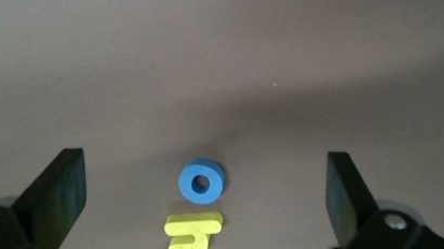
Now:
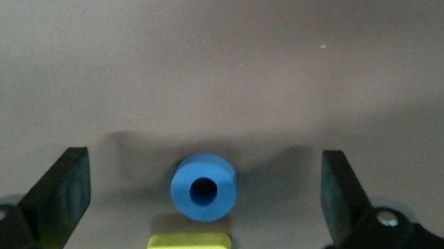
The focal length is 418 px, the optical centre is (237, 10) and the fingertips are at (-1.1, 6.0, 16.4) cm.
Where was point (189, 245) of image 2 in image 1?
[193, 220]
